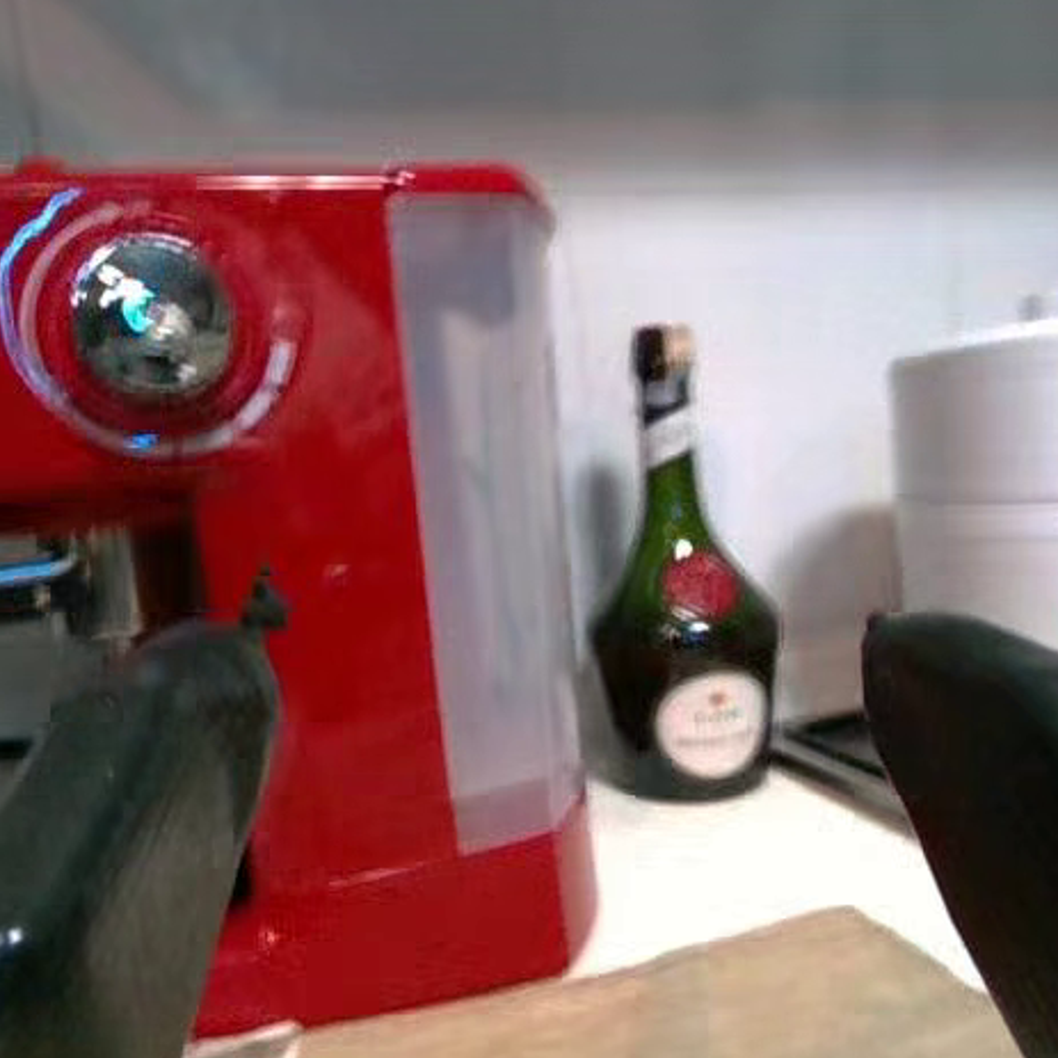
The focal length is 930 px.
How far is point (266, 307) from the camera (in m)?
0.277
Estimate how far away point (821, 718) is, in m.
0.539
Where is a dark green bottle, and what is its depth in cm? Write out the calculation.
Location: (682, 622)
Endpoints: (684, 327), (684, 798)
Size in the image = 798 - 327 = 471 px
Physical size ≈ 23.7 cm
Distance from the camera = focal length * physical size / size in the image = 930 * 23.7 / 471 = 46.8 cm
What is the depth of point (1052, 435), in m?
0.391
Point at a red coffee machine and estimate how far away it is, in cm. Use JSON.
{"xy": [213, 515], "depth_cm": 29.0}
